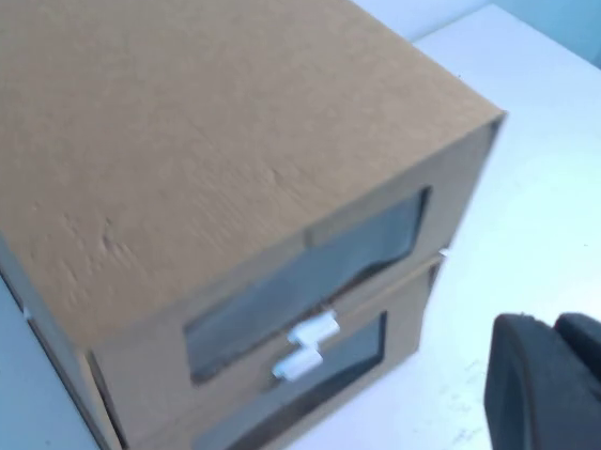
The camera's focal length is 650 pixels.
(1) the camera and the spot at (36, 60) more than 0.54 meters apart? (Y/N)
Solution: N
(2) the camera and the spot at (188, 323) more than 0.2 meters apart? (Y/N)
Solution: Y
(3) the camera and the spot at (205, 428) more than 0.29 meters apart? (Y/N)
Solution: Y
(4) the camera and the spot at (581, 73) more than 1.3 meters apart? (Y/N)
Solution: N
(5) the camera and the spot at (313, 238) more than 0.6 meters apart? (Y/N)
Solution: N
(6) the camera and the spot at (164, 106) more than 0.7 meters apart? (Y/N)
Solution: N
